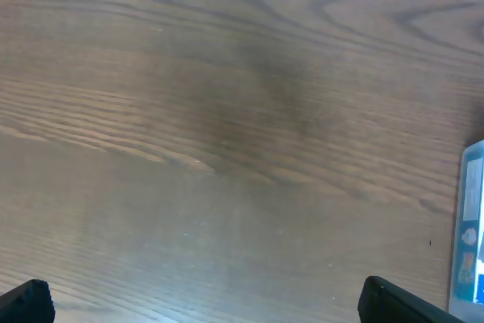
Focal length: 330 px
[request] whats the distance gripper tips -> the barcode seen at <473, 166>
Report lengths in centimeters. No need to be exact. Just the number.
[reply] 41
